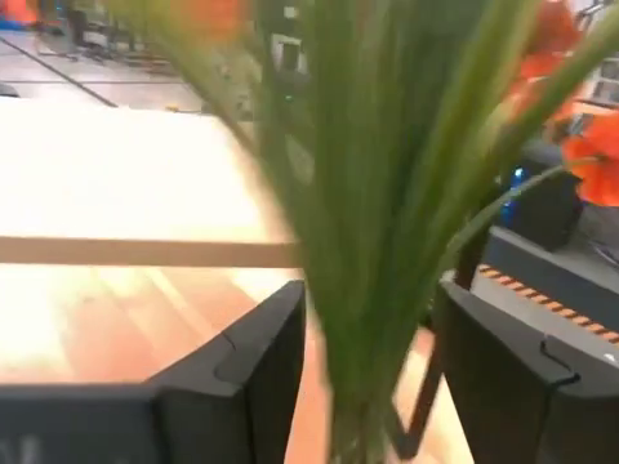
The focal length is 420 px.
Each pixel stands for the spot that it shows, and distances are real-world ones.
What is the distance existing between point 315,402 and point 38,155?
223mm

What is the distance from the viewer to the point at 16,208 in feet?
0.57

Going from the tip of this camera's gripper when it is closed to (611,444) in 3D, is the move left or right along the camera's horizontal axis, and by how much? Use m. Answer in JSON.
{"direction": "right", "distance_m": 0.019}

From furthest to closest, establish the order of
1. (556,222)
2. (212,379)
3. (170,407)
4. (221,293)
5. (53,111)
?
1. (556,222)
2. (221,293)
3. (53,111)
4. (212,379)
5. (170,407)

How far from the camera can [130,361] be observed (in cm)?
29.7

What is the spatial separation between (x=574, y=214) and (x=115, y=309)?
305.2cm

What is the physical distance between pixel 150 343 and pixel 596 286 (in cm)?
261.2

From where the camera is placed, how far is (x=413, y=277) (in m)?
0.09

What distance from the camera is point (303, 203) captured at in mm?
87

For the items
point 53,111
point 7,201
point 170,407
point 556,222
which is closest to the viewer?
point 170,407

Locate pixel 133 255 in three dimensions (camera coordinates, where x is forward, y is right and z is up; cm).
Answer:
(16.4, -6.7, -0.9)

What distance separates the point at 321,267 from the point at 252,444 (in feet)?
0.13

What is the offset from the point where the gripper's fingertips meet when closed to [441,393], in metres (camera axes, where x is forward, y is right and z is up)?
(0.197, 0.082, -0.103)

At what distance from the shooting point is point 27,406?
0.114ft

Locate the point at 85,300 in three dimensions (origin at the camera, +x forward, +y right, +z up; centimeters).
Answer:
(34.6, -17.9, -5.5)

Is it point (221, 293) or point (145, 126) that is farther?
point (221, 293)

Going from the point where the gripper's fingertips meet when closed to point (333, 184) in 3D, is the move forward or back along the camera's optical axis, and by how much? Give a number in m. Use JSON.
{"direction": "back", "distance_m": 0.023}

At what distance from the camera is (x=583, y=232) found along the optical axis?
2888mm

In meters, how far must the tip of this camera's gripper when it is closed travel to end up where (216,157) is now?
0.19

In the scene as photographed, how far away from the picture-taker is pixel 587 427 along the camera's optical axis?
5.1 cm

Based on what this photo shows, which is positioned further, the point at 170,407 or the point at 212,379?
the point at 212,379

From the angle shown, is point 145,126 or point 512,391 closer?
point 512,391

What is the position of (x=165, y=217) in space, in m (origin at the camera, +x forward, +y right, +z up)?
(0.183, -0.061, 0.006)

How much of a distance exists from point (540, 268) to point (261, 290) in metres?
2.44

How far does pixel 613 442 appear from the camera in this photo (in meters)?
0.05

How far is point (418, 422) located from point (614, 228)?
3.39 meters

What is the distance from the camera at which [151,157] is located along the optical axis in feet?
0.83
